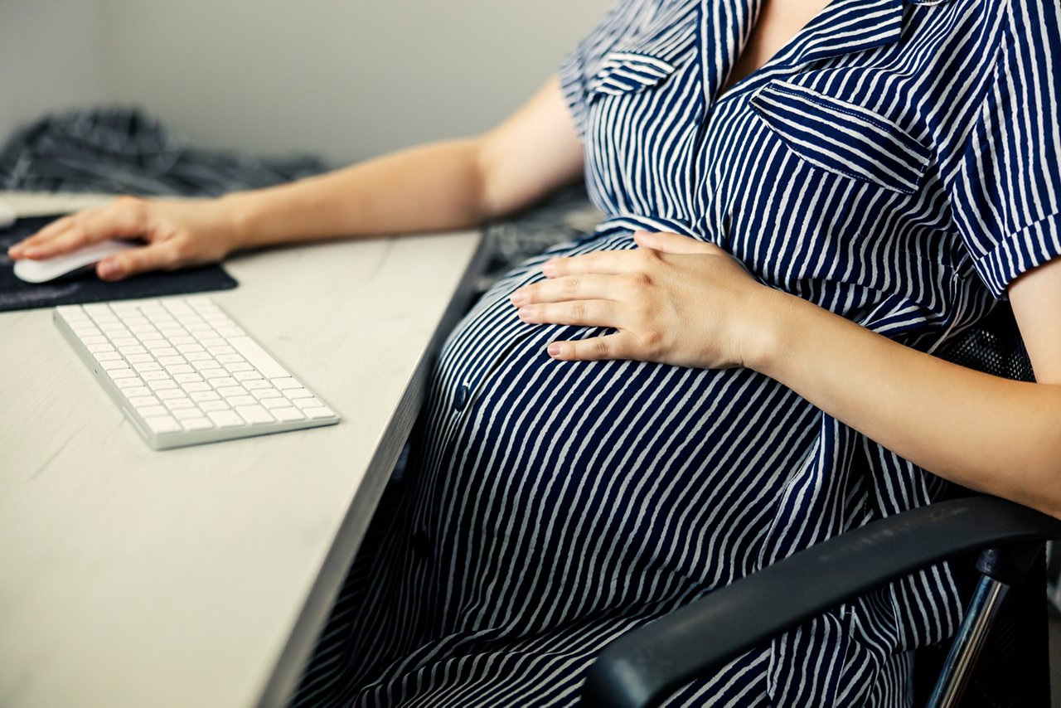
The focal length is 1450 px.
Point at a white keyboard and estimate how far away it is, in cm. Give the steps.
Location: (189, 371)
Edges: (55, 321), (336, 423)
Apparent size = sqrt((336 - 55)^2 + (423 - 321)^2) = 299 px
Actual size ≈ 20.3 cm
Distance from the camera = focal length * actual size / apparent size = 1450 * 20.3 / 299 = 98.4 cm
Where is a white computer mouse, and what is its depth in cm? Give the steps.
Location: (68, 261)
Edges: (16, 275), (139, 244)
Apparent size = sqrt((139 - 16)^2 + (275 - 244)^2) = 127 px
Actual size ≈ 10.2 cm
Distance from the camera = focal length * actual size / apparent size = 1450 * 10.2 / 127 = 116.5 cm
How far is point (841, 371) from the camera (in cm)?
98.1
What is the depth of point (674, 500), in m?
1.014
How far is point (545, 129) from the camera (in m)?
1.330
